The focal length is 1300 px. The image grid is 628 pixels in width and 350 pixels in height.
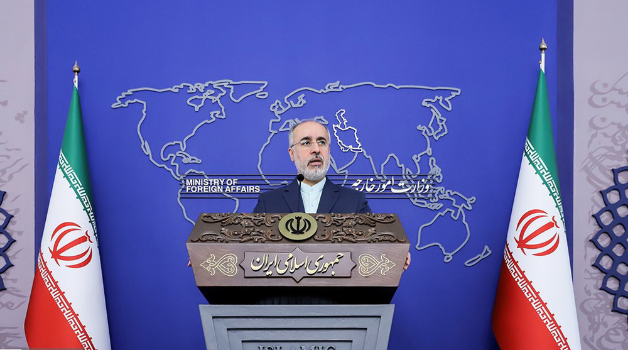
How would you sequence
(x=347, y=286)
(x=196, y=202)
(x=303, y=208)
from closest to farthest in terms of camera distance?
(x=347, y=286), (x=303, y=208), (x=196, y=202)

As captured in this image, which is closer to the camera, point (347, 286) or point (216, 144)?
point (347, 286)

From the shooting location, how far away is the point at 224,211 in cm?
750

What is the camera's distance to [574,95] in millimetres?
7590

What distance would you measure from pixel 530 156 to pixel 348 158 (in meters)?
1.09

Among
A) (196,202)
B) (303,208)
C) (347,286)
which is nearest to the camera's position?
(347,286)

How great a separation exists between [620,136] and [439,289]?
1.37 metres

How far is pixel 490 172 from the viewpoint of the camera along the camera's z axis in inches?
299

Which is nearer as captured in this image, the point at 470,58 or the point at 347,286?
the point at 347,286

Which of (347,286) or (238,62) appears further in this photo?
(238,62)

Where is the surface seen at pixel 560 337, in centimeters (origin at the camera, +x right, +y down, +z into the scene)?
(126, 83, 662)

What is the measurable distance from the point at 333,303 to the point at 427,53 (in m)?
3.60

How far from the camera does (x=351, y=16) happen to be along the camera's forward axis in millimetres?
7746

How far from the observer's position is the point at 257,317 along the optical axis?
13.5 feet

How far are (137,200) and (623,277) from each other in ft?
9.29

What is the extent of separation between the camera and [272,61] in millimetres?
7691

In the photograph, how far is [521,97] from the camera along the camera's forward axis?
764 centimetres

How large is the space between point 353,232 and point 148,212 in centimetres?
345

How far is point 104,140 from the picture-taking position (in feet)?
25.0

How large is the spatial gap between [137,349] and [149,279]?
406mm

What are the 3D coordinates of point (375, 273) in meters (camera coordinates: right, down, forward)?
(0.20, 0.31, 4.10)

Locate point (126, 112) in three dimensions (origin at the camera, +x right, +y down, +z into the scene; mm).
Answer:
(-1104, -370, 7648)

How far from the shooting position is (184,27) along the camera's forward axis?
7738 millimetres
